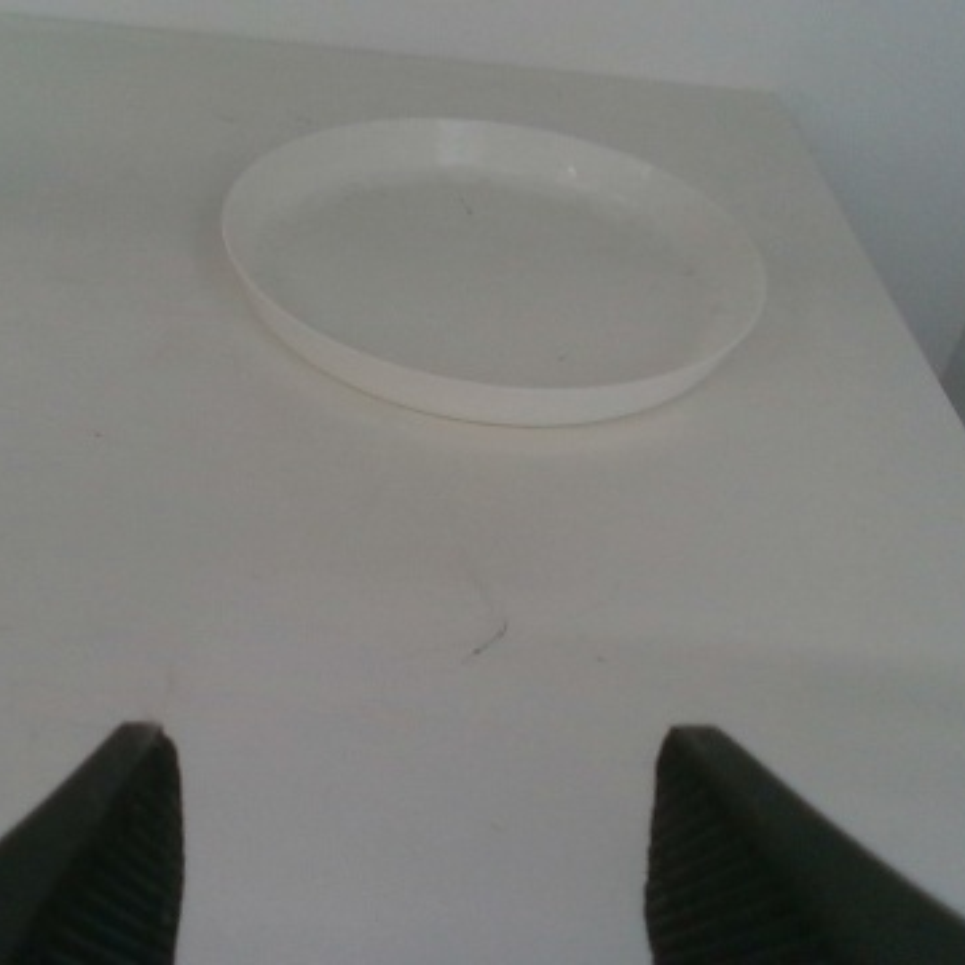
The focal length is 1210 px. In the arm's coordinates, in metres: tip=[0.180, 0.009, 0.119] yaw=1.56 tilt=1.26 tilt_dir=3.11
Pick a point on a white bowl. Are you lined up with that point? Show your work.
White bowl: pixel (497, 266)
Going straight down, the gripper lands: below the picture
Offset right in the picture ≈ 0.049 m
Offset up in the picture ≈ 0.324 m
Picture right, in the arm's axes = (cos(yaw), sin(yaw)) = (cos(1.56), sin(1.56)) = (0.011, 1.000)
Picture up, in the arm's axes = (-sin(yaw), cos(yaw)) = (-1.000, 0.011)
Move = offset right × picture right + offset up × picture up = 0.049 × (0.011, 1.000) + 0.324 × (-1.000, 0.011) = (-0.323, 0.053) m
Target = tip + move = (0.180, 0.009) + (-0.323, 0.053) = (-0.143, 0.062) m
Distance to move = √((-0.323)² + 0.053²) = 0.327 m
Lined up (within 0.02 m)? 0.327 ≥ 0.02, so no
